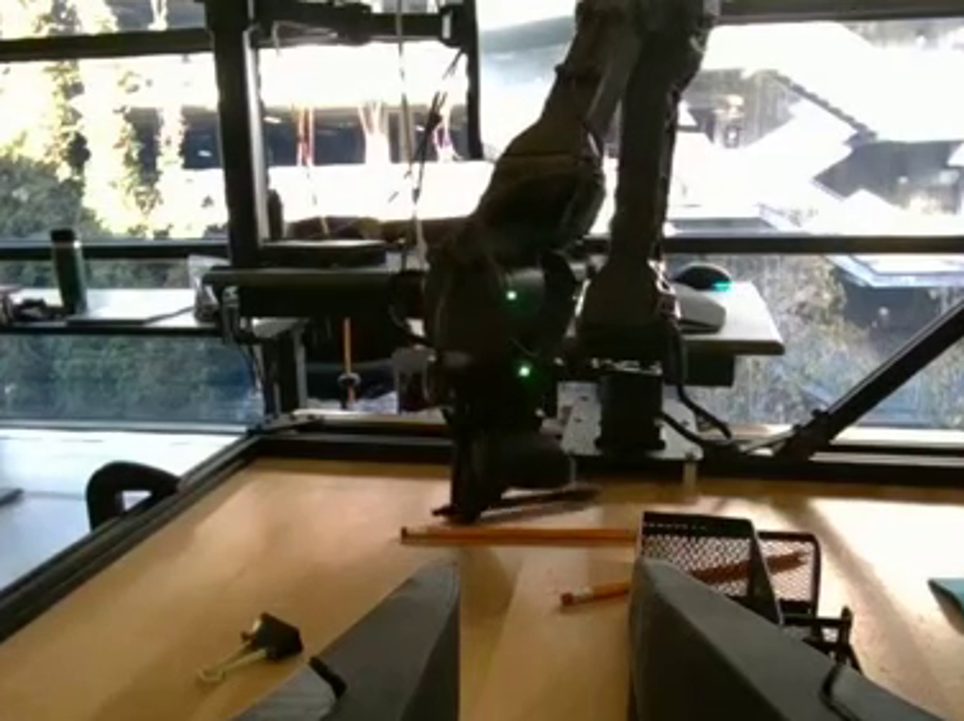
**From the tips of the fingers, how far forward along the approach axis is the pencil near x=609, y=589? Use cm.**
~37.3 cm

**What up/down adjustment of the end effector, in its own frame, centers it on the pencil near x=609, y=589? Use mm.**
204 mm down

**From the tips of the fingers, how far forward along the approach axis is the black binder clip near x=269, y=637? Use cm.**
~30.9 cm

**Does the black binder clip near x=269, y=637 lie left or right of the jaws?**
left

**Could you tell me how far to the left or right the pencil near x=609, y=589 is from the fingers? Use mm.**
79 mm to the right

